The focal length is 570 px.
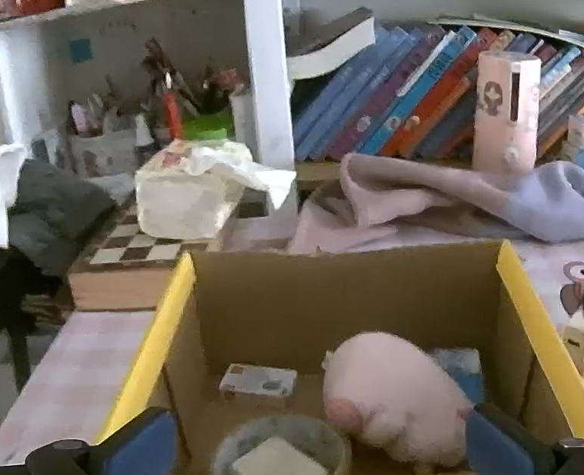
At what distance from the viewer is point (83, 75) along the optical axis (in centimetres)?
96.2

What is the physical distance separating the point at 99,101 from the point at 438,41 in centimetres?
54.4

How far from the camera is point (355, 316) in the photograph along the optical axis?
1.377 feet

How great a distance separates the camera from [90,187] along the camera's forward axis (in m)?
0.719

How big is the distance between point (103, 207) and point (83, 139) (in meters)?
0.210

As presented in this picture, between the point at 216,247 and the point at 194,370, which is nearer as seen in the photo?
the point at 194,370

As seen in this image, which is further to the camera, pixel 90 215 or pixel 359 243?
pixel 90 215

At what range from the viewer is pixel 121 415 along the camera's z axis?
0.864ft

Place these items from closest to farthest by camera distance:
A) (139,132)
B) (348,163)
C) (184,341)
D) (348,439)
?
1. (348,439)
2. (184,341)
3. (348,163)
4. (139,132)

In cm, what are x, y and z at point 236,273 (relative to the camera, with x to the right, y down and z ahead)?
(-4.1, 2.6, 41.3)

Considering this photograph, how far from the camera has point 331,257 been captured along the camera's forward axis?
40.3 centimetres

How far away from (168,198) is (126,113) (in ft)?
1.331

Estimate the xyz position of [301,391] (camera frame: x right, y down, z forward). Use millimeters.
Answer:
(7, 119, 427)

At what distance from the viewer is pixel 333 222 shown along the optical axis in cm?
62.7

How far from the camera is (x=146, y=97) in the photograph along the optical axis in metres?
0.921

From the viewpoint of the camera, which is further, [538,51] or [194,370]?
[538,51]

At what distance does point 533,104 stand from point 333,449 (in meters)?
0.527

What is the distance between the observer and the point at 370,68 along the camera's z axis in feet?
2.421

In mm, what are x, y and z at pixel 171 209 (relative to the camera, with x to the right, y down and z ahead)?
(-122, -29, 565)

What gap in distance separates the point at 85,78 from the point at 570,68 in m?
0.809

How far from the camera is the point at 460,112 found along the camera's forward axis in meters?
0.744

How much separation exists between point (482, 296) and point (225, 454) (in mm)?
216

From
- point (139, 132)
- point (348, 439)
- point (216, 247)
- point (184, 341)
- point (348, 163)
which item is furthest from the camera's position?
point (139, 132)
